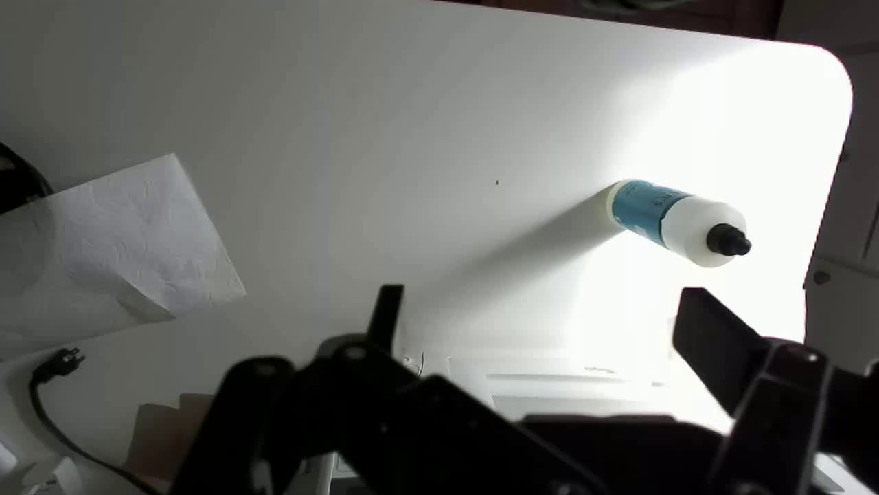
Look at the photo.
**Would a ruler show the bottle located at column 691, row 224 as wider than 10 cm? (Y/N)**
N

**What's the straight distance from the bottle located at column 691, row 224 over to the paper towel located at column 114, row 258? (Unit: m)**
0.599

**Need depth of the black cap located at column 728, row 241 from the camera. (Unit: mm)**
434

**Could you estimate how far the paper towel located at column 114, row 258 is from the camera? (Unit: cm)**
56.1

